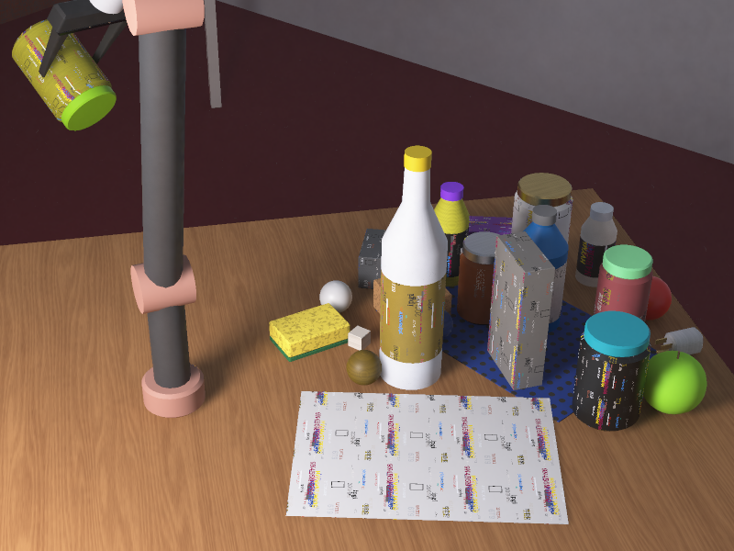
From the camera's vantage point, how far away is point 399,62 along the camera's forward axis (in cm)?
454.7

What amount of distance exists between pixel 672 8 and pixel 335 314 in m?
2.62

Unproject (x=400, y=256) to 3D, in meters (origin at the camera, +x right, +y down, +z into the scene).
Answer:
(0.038, -0.021, 1.359)

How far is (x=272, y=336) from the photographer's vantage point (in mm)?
1526

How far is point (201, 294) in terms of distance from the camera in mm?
1625

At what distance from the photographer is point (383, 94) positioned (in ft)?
14.14

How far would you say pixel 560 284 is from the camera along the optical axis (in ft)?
5.00

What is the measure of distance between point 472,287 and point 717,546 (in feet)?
1.49

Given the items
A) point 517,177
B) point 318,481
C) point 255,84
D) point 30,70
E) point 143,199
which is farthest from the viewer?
point 255,84

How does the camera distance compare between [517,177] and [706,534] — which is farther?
[517,177]

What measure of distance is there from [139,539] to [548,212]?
0.62 meters

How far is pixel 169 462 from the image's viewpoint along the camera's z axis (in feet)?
4.41

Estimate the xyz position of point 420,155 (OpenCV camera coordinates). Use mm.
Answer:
(58, -130, 1318)

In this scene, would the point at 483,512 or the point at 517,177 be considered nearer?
the point at 483,512

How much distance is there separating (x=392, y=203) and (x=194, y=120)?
864 millimetres

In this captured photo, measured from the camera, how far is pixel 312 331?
1506 millimetres

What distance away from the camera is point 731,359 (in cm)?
301.1
